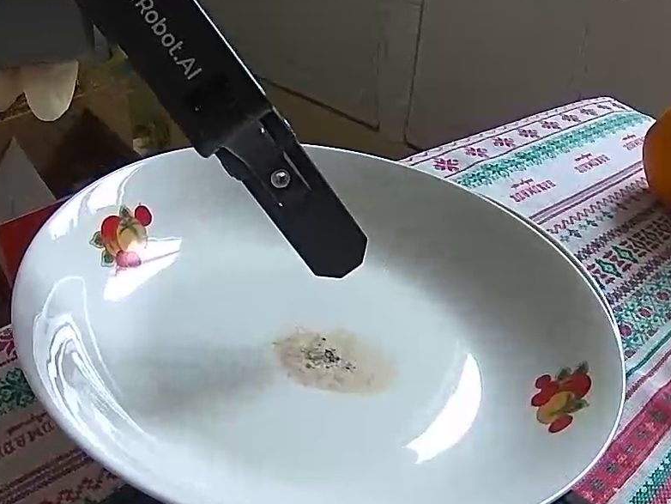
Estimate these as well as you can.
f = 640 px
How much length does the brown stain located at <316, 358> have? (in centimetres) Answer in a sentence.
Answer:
Physically, the brown stain located at <316, 358> is about 3 cm in length.
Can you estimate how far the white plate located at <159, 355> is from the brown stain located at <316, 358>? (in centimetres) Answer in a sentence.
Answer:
The distance of the brown stain located at <316, 358> from the white plate located at <159, 355> is about 5 cm.
